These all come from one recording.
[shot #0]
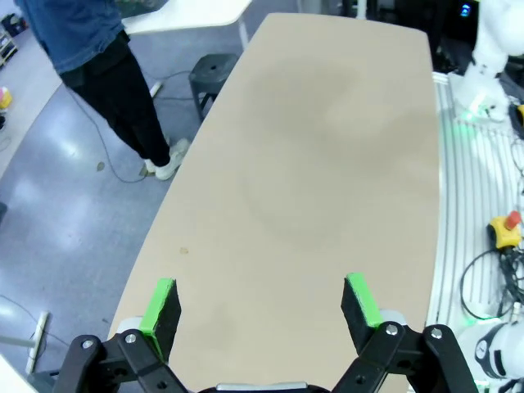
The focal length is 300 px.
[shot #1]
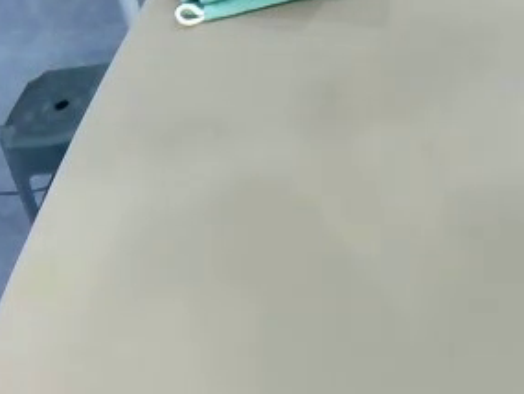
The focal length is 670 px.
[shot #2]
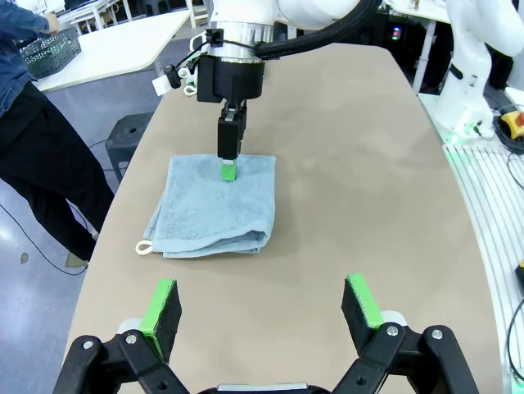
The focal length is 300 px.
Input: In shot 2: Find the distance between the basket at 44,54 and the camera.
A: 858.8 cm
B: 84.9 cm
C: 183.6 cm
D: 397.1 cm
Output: B
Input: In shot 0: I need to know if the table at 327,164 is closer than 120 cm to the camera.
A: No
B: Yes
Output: B
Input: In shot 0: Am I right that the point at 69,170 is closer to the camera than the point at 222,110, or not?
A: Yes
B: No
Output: B
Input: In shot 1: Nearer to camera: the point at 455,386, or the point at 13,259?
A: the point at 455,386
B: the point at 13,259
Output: A
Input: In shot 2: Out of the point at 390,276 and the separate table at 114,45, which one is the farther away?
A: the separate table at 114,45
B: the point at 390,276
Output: A
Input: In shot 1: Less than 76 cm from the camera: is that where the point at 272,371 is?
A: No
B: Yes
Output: B
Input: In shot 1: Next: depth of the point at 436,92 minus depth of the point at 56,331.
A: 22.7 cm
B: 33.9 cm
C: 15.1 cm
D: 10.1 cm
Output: D
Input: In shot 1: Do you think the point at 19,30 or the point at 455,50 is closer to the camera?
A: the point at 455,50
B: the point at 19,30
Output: A
